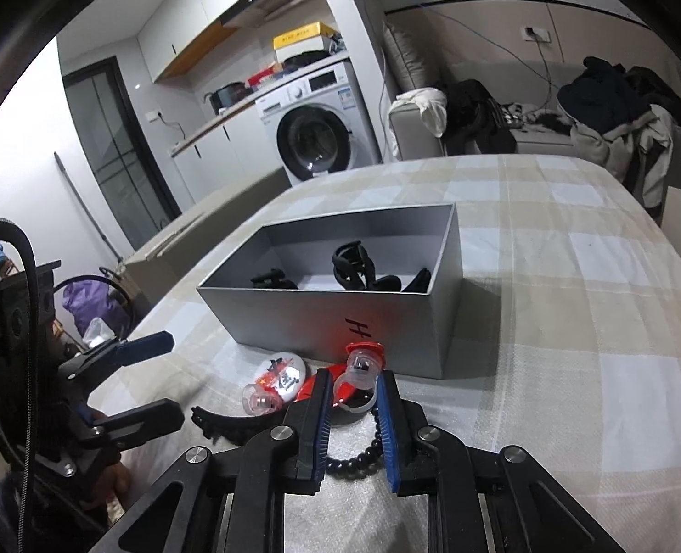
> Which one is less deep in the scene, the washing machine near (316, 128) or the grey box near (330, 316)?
The grey box is in front.
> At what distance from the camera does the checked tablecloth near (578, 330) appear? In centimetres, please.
13cm.
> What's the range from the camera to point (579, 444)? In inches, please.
Estimated at 3in.
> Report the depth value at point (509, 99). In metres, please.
It's roughly 1.11m from the lens.
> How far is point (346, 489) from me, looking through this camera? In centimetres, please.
I'd say 11cm.
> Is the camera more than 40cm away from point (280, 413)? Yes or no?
No
